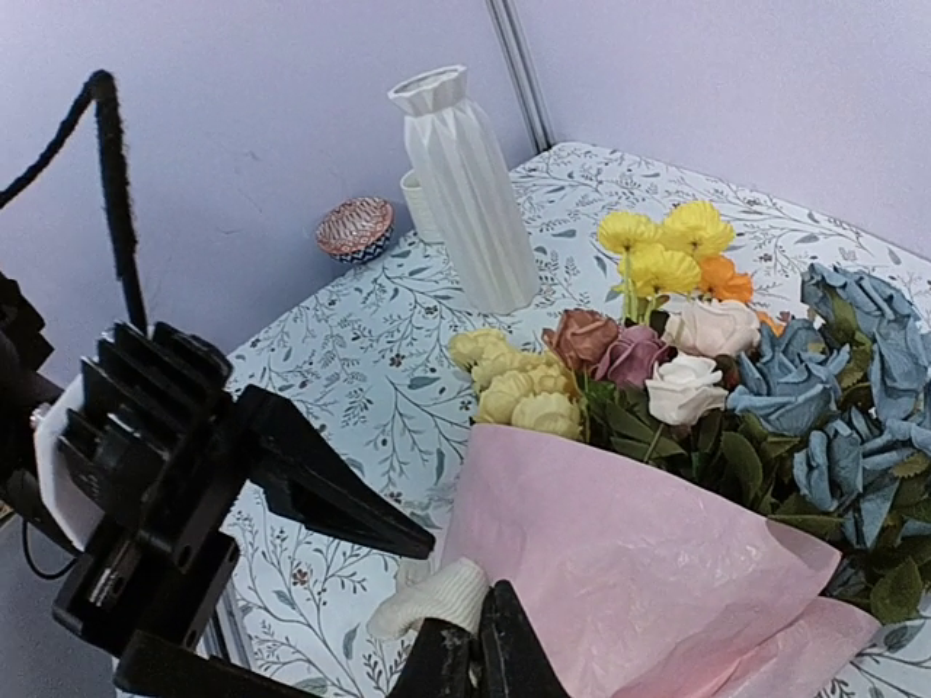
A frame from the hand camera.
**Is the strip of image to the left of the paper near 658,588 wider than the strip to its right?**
yes

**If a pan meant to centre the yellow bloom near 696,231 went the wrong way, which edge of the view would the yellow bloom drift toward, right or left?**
right

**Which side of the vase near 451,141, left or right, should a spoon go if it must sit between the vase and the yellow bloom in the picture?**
right

